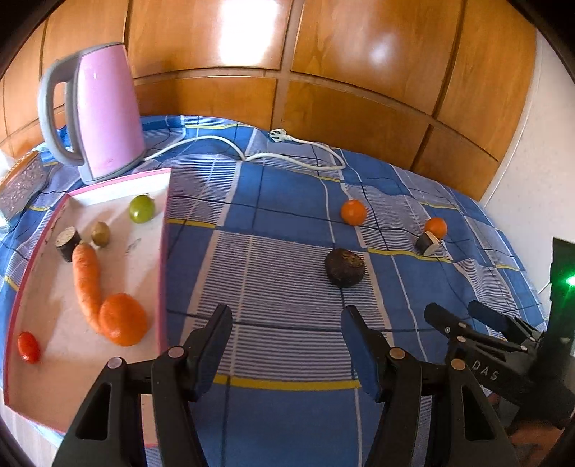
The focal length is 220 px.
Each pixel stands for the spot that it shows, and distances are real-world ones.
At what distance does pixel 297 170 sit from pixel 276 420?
0.330m

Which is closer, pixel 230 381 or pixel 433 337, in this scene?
pixel 230 381

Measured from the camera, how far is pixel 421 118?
39.8 centimetres

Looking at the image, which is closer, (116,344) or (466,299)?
(116,344)

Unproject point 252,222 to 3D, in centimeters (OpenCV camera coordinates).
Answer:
(-3.7, -3.2, 25.2)

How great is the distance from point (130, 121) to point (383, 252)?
0.432 m

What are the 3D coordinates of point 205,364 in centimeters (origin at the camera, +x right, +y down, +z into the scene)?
(-3.0, 4.3, 7.2)

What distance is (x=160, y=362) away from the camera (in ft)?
0.211

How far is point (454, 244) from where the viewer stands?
0.307 meters

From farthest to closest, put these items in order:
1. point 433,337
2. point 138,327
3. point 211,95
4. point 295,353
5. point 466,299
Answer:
1. point 211,95
2. point 466,299
3. point 433,337
4. point 295,353
5. point 138,327

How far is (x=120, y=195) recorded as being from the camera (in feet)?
0.779

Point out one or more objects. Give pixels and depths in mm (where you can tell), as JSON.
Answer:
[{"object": "small red fruit", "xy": [28, 347]}, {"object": "pink kettle", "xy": [104, 115]}, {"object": "kiwi", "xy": [100, 234], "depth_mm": 172}, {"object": "carrot", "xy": [86, 280]}, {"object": "dark cut stub", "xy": [67, 243]}, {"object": "pink-rimmed tray", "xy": [160, 250], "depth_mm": 159}]

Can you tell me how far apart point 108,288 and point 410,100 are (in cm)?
63.9

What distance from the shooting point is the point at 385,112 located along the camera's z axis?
0.402m

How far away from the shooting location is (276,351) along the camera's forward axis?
0.502 ft

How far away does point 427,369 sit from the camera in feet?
0.213

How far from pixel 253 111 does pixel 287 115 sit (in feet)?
0.249

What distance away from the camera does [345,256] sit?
209 mm
